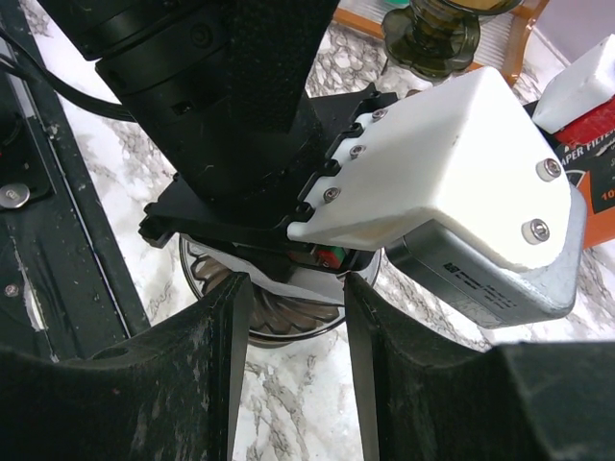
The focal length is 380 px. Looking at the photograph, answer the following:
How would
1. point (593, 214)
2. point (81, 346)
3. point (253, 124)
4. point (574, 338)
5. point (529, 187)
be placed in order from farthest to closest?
point (574, 338), point (593, 214), point (81, 346), point (253, 124), point (529, 187)

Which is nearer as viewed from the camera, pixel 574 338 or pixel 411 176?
pixel 411 176

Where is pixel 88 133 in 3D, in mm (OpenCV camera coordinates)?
(-258, -116, 434)

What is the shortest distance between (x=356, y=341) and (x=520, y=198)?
0.188 feet

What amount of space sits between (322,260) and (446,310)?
33.3 cm

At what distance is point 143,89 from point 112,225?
336mm

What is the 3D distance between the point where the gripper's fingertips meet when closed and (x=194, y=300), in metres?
0.262

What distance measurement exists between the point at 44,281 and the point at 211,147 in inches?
13.67

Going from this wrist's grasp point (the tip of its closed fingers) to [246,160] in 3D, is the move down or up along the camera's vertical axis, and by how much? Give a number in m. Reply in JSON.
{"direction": "up", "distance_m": 0.043}

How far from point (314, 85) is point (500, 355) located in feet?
1.700

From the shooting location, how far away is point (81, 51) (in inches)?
4.07

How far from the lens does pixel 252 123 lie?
11.4 centimetres

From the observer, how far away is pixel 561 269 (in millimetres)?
100

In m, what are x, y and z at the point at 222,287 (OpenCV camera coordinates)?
(-0.029, 0.018, 0.123)

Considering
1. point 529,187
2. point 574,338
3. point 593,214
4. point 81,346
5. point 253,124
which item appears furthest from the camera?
point 574,338

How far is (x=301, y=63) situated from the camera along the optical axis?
0.100 m

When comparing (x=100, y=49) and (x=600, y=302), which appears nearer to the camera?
(x=100, y=49)

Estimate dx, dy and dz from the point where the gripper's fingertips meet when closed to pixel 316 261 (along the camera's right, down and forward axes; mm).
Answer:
(8, -10, -25)

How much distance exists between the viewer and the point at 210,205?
140 mm

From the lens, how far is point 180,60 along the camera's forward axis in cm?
10.1

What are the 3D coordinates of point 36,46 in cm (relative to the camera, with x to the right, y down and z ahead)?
(-34.5, -23.6, 47.0)

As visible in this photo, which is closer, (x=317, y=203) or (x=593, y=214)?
(x=317, y=203)

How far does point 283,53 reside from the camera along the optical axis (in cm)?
9.7

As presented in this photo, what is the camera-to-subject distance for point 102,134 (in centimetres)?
43.6

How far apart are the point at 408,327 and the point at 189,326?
52 mm

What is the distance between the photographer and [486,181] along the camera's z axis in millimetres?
89

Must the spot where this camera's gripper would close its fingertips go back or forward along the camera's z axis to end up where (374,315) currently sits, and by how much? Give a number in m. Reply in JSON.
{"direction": "back", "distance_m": 0.053}
